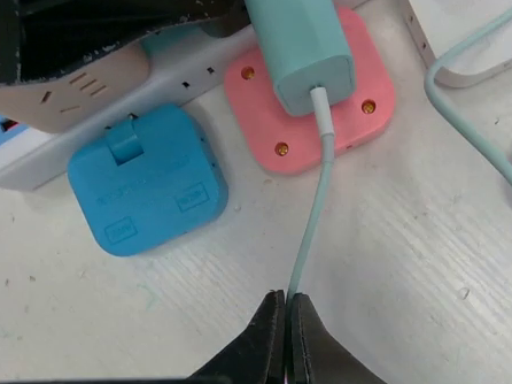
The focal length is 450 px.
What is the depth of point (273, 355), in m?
0.09
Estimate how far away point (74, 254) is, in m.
0.23
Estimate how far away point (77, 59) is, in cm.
11.9
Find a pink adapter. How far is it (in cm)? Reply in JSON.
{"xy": [281, 140], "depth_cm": 19.0}
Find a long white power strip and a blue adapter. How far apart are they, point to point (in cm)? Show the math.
Long white power strip: pixel (189, 68), depth ≈ 19.0 cm
Blue adapter: pixel (292, 13), depth ≈ 13.9 cm
Difference in the image plane ≈ 4.3 cm
Depth difference = 19.0 - 13.9 = 5.1 cm
Total distance = √(difference in the image plane² + depth difference²) = √(4.3² + 5.1²) = 6.7 cm
